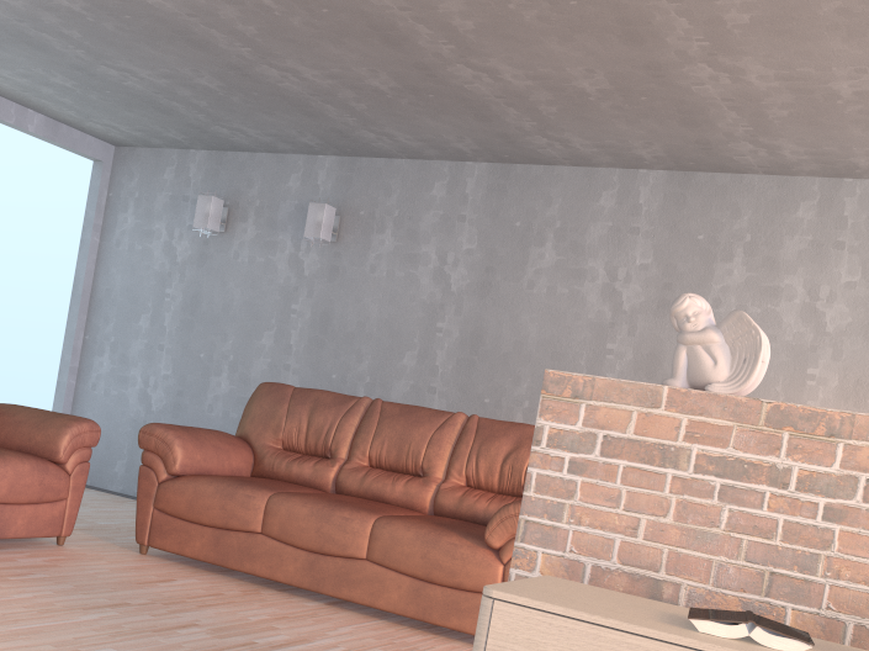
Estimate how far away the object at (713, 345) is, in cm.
237.7
